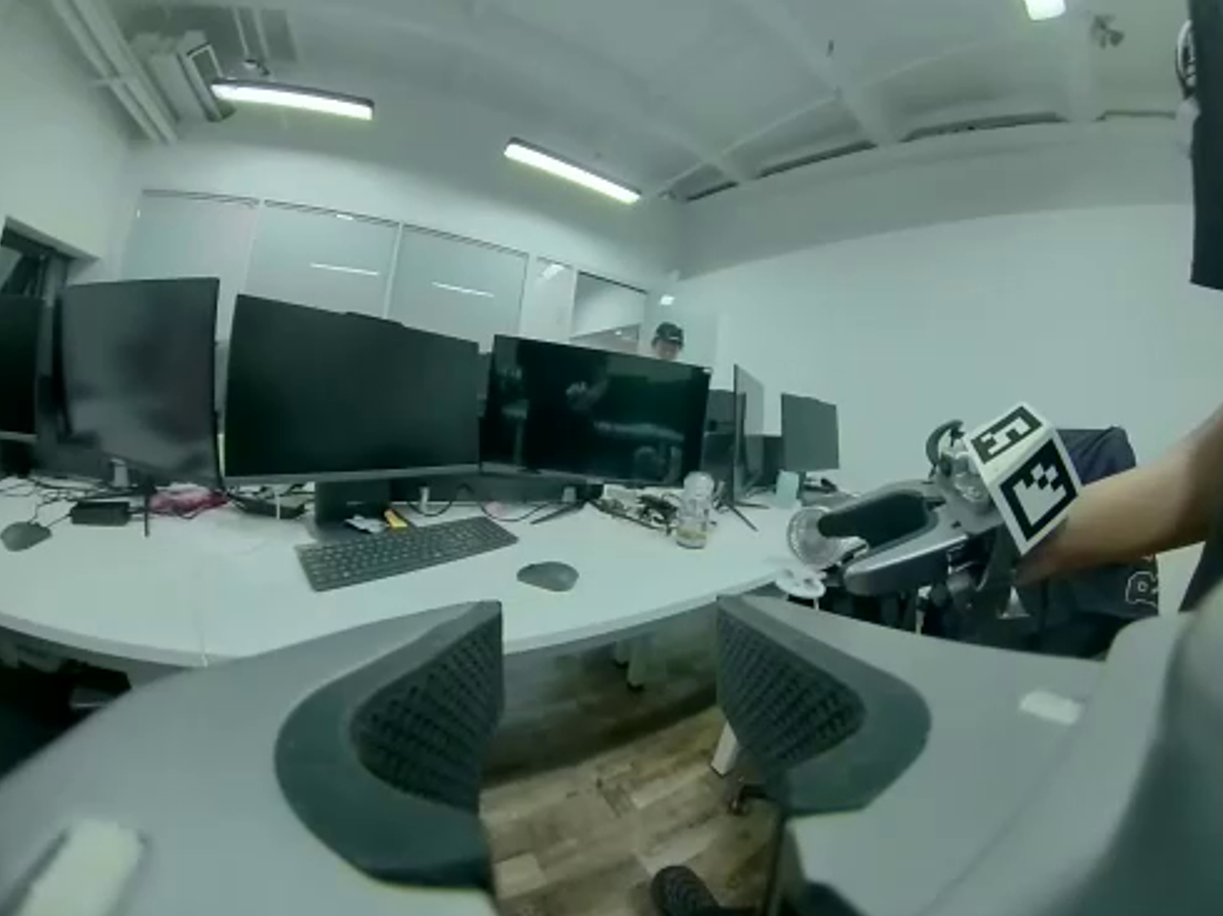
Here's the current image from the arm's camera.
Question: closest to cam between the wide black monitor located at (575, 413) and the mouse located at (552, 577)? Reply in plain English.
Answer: The mouse is closer.

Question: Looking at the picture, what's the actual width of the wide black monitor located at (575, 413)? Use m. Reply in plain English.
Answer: Looks like 0.339 m.

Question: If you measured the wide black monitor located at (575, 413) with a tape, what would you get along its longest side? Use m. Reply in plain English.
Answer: around 0.602 m

